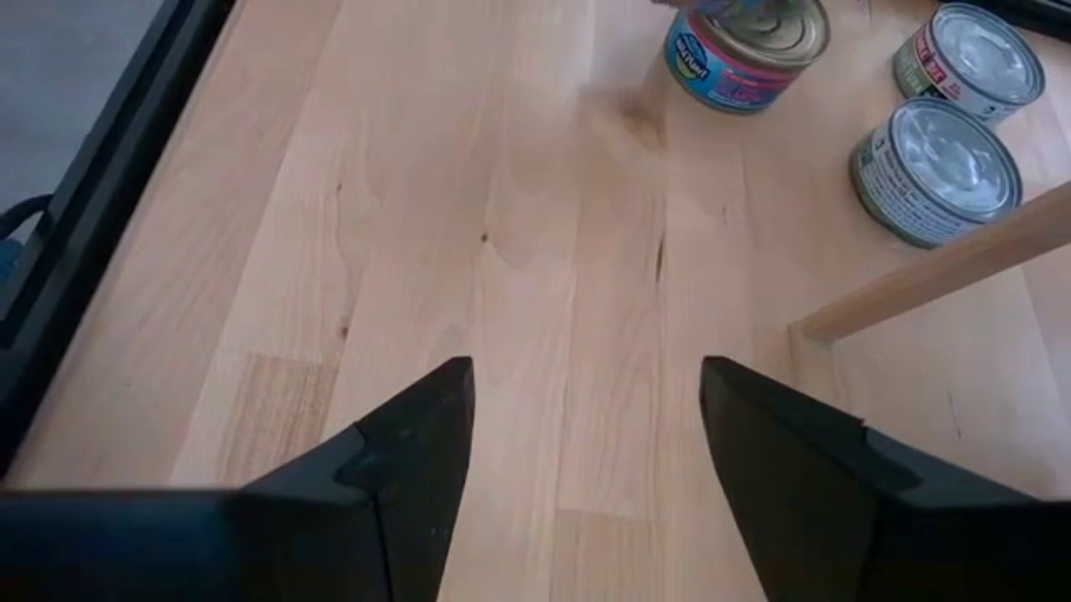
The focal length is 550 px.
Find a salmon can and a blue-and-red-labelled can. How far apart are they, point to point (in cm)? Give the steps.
Salmon can: pixel (934, 173), depth ≈ 29.7 cm
Blue-and-red-labelled can: pixel (738, 57), depth ≈ 29.0 cm
Offset across the image ≈ 12.6 cm
Depth offset = 29.7 − 29.0 = 0.7 cm
Total distance = √(offset across the image² + depth offset²) = √(12.6² + 0.7²) = 12.6 cm
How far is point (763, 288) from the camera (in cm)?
28.1
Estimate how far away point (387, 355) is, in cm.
22.4
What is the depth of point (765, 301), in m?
0.278
